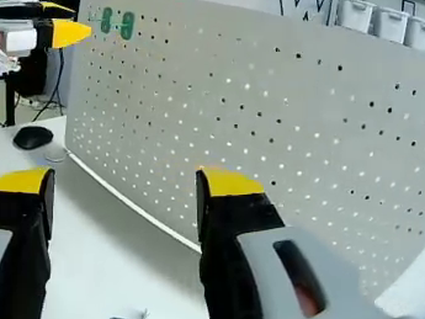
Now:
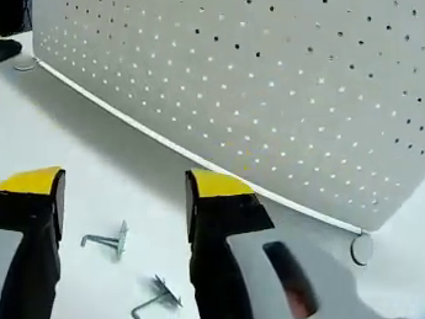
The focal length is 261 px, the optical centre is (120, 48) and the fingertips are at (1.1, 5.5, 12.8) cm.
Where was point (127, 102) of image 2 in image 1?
[146, 197]
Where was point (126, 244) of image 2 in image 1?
out of view
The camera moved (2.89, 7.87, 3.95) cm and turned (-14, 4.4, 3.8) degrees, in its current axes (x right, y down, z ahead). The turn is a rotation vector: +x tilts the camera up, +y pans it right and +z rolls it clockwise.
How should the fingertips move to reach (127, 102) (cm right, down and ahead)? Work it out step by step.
Match in image 1: (146, 197)
Lens distortion: too large to triangulate
Estimated depth ≈ 39.2 cm
Right of the camera ≈ 1.0 cm
Down from the camera ≈ 8.4 cm
From the fingertips = (right, down, depth) − fingertips = (1.0, 8.4, 39.2) − (1.1, 5.5, 12.8) = (-0.1, 2.9, 26.4) cm
Between the fingers? no
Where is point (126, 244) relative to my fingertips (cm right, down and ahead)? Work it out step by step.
Match in image 1: out of view, so can't triangulate
Estimated depth ≈ 21.1 cm
Right of the camera ≈ 0.6 cm
Down from the camera ≈ 20.1 cm
From the fingertips = (right, down, depth) − fingertips = (0.6, 20.1, 21.1) − (1.1, 5.5, 12.8) = (-0.5, 14.6, 8.3) cm
Between the fingers? no
